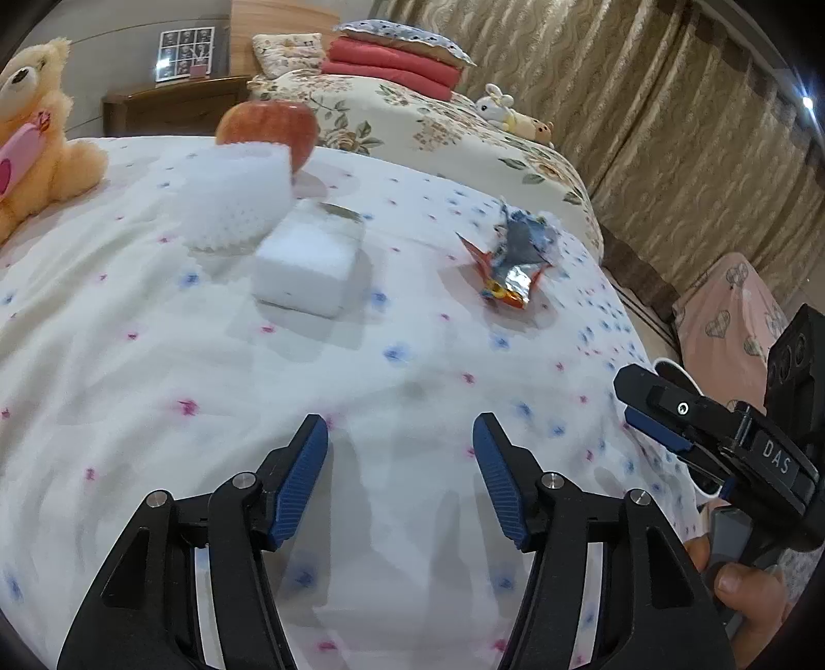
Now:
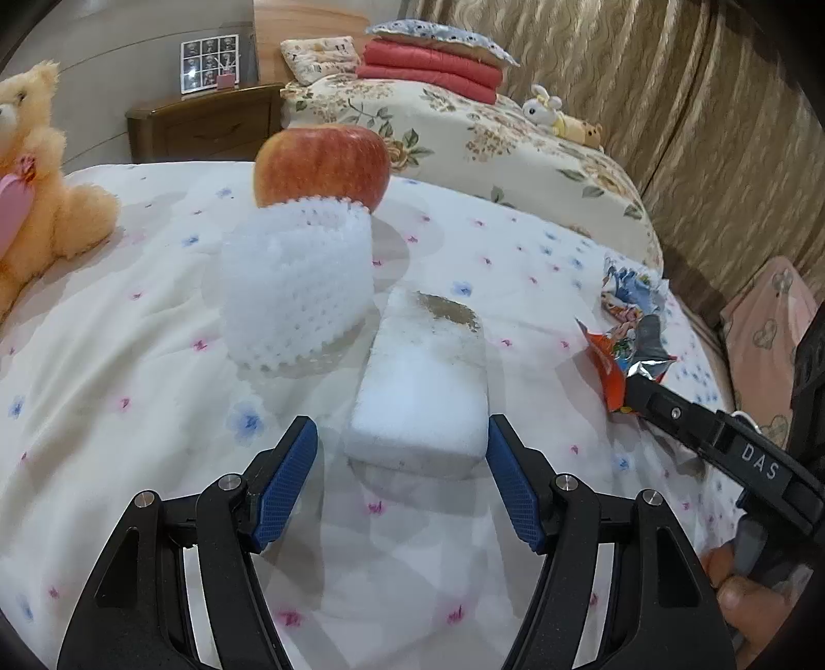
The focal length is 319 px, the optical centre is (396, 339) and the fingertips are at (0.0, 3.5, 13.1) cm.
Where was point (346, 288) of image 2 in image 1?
[268, 197]
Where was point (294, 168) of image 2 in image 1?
[244, 127]
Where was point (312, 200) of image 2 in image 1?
[253, 142]
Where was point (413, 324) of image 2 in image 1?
[309, 215]
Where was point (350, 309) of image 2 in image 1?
[271, 214]
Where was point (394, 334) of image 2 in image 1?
[295, 219]
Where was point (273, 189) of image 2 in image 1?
[229, 141]
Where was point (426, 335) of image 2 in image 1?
[318, 220]
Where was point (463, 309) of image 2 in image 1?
[351, 212]
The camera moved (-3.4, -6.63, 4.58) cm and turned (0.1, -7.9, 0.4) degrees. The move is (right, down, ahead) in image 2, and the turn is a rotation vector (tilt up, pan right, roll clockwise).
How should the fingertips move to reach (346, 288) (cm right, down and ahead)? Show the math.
Match in image 1: (268, 197)
Lens distortion: too large to triangulate
Depth by eye ≈ 13.8 cm
Right of the camera = (x - centre x) × depth / focal length = (346 - 396) × 13.8 / 319 = -2.2 cm
Down from the camera = (y - centre y) × depth / focal length = (288 - 339) × 13.8 / 319 = -2.2 cm
Offset = (right, down, depth) - fingertips = (-2.2, -2.2, 13.8) - (0.0, 3.5, 13.1) = (-2.2, -5.7, 0.7) cm
Would the fingertips close on that exact spot? no
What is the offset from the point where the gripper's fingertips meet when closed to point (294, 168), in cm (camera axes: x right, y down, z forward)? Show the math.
Match in image 1: (244, 127)
Lens distortion: too large to triangulate
Depth by eye ≈ 14.8 cm
Right of the camera ≈ -5.5 cm
Down from the camera ≈ -9.2 cm
Offset = (right, down, depth) - fingertips = (-5.5, -9.2, 14.8) - (0.0, 3.5, 13.1) = (-5.5, -12.7, 1.7) cm
Would the fingertips close on that exact spot? no
